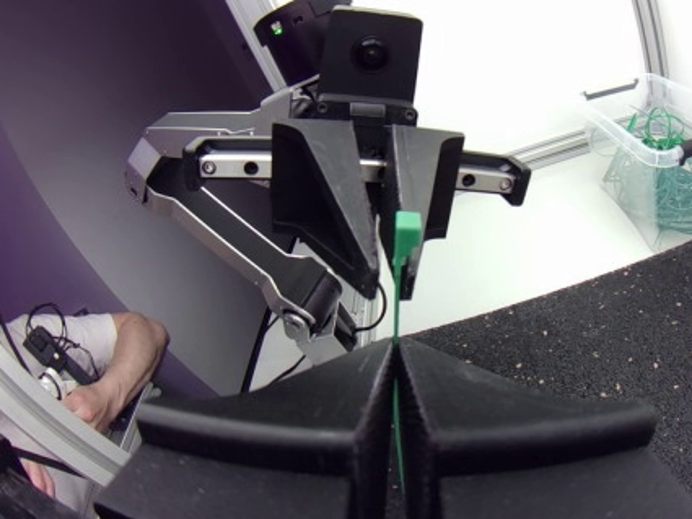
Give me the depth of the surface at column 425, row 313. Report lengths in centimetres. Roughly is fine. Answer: 53 centimetres
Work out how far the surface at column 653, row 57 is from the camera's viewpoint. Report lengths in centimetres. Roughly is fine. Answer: 47 centimetres
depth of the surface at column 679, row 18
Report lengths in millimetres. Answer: 350 millimetres
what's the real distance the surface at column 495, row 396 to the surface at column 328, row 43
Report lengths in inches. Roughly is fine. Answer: 6 inches
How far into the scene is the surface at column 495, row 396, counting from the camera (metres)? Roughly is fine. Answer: 0.05 metres
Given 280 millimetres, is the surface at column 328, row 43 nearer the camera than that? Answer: Yes
